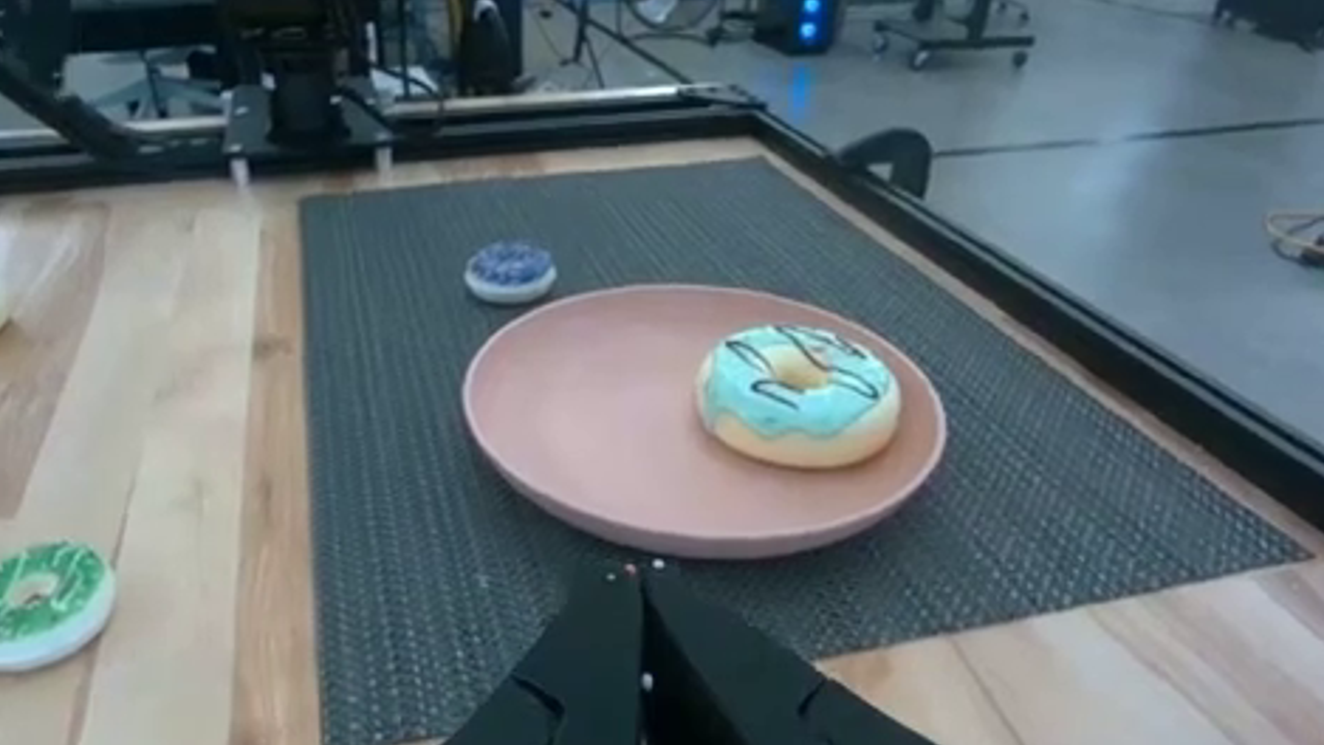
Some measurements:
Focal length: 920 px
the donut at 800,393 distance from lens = 36.3 cm
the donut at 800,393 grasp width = 7.9 cm
